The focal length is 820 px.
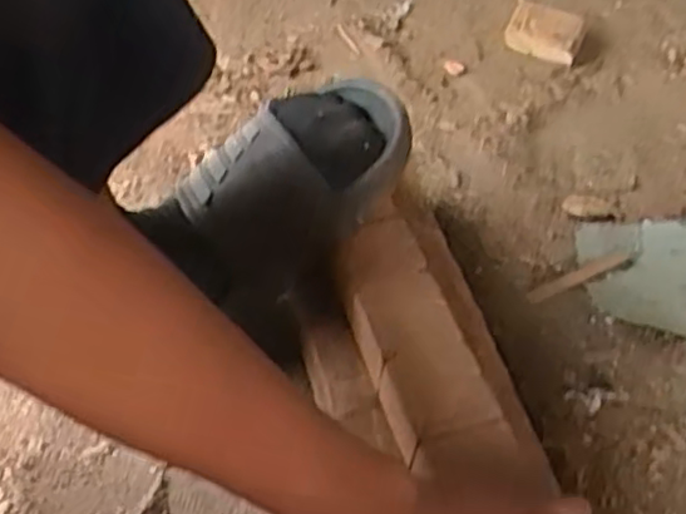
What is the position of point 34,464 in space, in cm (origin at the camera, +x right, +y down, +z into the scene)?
(-20.4, 13.7, 53.9)

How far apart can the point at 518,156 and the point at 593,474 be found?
28.1 cm

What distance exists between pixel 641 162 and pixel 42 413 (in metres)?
0.51

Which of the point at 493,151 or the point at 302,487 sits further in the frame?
the point at 493,151

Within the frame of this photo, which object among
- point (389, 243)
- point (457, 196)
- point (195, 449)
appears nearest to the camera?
point (195, 449)

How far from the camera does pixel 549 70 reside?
30.16 inches

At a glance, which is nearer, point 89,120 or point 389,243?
point 89,120

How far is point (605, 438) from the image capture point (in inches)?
21.14

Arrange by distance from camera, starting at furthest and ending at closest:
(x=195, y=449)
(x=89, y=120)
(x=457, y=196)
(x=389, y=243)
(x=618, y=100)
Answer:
(x=618, y=100) > (x=457, y=196) > (x=389, y=243) > (x=89, y=120) > (x=195, y=449)

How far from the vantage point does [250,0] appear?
90.4 centimetres

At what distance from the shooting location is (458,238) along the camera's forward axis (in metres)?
0.64

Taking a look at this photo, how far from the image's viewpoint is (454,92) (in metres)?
0.76

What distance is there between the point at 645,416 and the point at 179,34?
0.38 meters

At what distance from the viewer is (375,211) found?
0.50 m

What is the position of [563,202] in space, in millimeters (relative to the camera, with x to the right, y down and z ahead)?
(177, -44, 668)

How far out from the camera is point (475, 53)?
80.5 centimetres

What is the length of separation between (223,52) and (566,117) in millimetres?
331

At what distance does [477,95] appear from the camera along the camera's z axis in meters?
0.75

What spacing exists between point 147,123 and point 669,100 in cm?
50.4

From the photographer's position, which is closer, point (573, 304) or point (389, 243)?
point (389, 243)

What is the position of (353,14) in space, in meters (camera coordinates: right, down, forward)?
(0.010, -0.242, 0.819)

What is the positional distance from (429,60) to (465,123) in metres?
0.10

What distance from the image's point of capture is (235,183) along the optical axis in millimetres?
484
